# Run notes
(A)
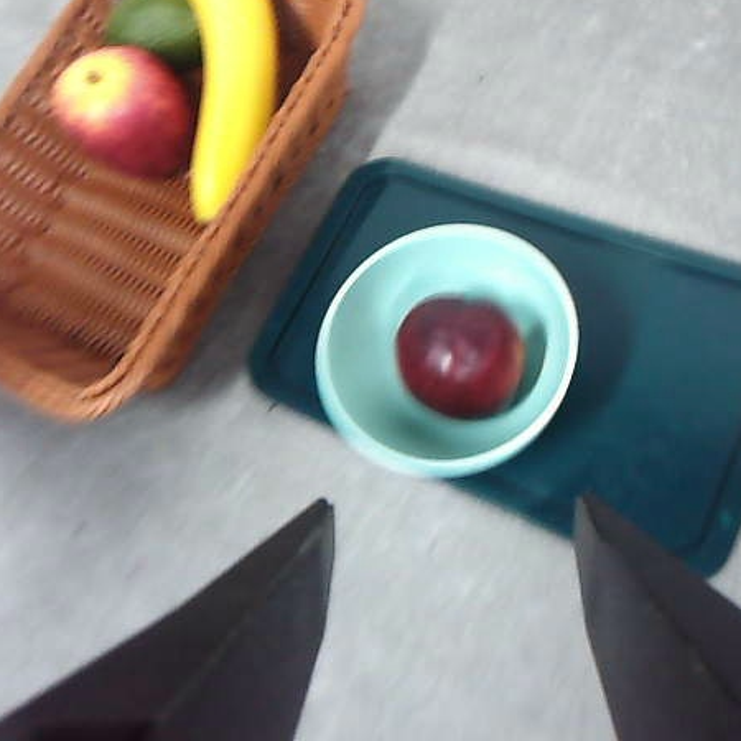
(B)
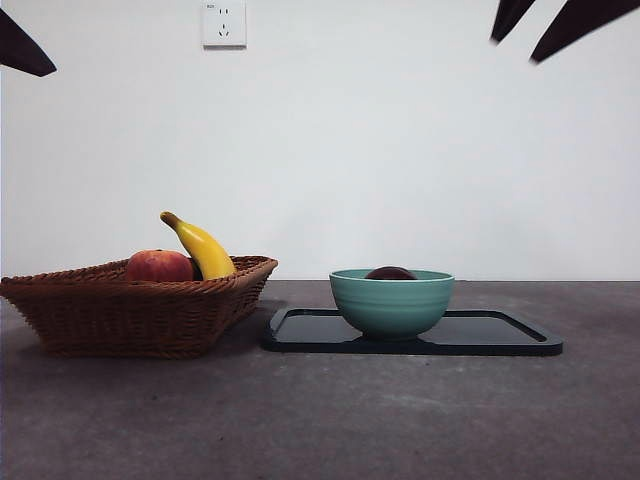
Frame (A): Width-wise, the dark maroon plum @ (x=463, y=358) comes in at 0.06 metres.
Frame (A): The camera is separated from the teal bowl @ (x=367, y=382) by 0.37 metres.
